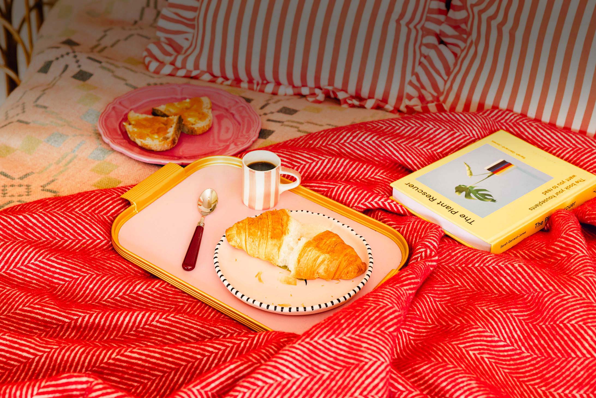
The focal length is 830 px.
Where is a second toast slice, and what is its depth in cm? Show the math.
Location: (189, 114)
Endpoints: (153, 108), (213, 118)
Span in pixels = √((213 - 153)² + (118 - 108)²) = 61 px
Physical span ≈ 9.6 cm
Distance from the camera = focal length · physical span / span in pixels = 830 · 9.6 / 61 = 130.6 cm
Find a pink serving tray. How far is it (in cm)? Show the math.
Location: (179, 218)
Endpoints: (117, 218), (403, 264)
Span in pixels = √((403 - 117)² + (264 - 218)²) = 290 px
Physical span ≈ 37.2 cm
Distance from the camera = focal length · physical span / span in pixels = 830 · 37.2 / 290 = 106.5 cm
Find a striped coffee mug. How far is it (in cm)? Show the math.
Location: (264, 179)
Endpoints: (261, 209), (267, 150)
Span in pixels = √((267 - 261)² + (209 - 150)²) = 59 px
Physical span ≈ 7.7 cm
Distance from the camera = focal length · physical span / span in pixels = 830 · 7.7 / 59 = 108.3 cm
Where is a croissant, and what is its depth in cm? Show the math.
Location: (295, 246)
Endpoints: (230, 227), (365, 268)
Span in pixels = √((365 - 230)² + (268 - 227)²) = 141 px
Physical span ≈ 16.6 cm
Distance from the camera = focal length · physical span / span in pixels = 830 · 16.6 / 141 = 97.7 cm
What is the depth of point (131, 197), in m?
1.076
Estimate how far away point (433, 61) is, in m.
1.430
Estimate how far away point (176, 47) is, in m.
1.557
